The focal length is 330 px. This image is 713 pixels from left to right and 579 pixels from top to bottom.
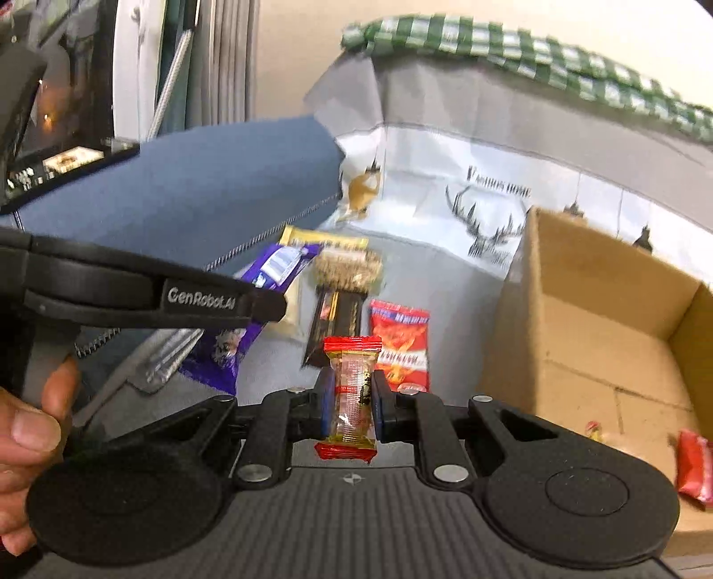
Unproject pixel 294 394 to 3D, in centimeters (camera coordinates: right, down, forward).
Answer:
(-1.8, 3.0, 10.0)

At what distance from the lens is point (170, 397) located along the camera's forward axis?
236 millimetres

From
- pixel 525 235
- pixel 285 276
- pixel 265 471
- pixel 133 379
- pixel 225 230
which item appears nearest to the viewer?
pixel 265 471

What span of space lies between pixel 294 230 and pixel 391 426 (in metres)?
0.395

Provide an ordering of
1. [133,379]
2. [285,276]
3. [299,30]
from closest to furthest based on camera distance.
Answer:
[285,276], [133,379], [299,30]

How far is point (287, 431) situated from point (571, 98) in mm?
685

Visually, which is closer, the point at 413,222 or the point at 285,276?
the point at 285,276

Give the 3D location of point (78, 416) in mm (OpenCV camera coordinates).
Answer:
(-229, 98, 193)

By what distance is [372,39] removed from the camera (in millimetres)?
494

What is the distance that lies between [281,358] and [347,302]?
0.302 feet

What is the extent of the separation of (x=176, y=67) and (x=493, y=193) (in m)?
0.717

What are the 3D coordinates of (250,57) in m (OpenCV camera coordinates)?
(-0.312, -0.733, 0.777)

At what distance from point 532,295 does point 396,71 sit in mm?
573

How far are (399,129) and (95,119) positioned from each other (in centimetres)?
89.3

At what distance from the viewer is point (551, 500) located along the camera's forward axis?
0.141 ft

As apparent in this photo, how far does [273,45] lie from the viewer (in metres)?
0.763

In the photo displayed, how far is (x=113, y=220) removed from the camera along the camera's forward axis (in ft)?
0.709

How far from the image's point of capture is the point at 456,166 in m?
0.557

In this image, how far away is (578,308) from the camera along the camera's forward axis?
1.166 feet

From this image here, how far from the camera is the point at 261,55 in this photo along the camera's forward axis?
793 mm

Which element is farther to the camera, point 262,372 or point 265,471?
point 262,372

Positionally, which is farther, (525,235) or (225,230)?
(225,230)

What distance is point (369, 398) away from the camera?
13.8 cm
